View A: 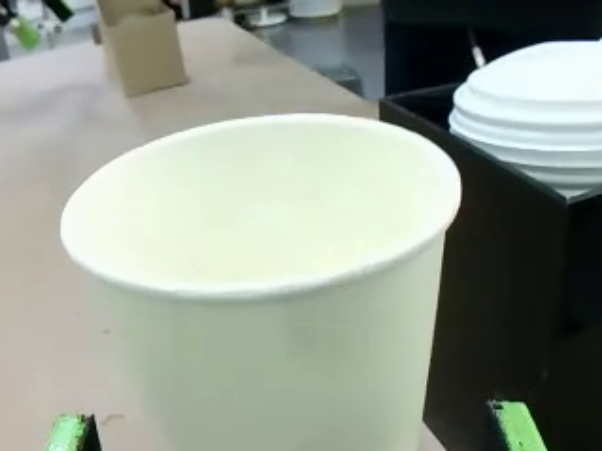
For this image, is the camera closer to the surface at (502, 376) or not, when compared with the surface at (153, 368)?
No.

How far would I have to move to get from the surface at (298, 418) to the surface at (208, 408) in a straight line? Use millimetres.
18 mm.

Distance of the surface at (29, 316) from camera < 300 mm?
No.

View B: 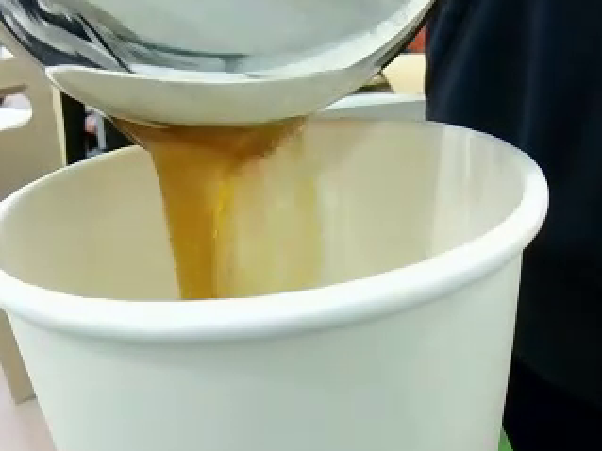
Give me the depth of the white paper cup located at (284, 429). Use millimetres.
72 mm.

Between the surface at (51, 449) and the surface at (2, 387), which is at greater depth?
The surface at (2, 387).

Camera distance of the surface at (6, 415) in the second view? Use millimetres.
419 mm.

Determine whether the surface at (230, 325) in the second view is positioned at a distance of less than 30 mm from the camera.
No.

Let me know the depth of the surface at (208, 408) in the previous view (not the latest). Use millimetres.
131 mm.

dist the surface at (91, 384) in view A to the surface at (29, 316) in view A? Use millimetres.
88 mm.

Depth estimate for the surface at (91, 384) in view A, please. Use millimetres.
345 mm.

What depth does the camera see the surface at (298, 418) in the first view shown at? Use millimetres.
131 mm.

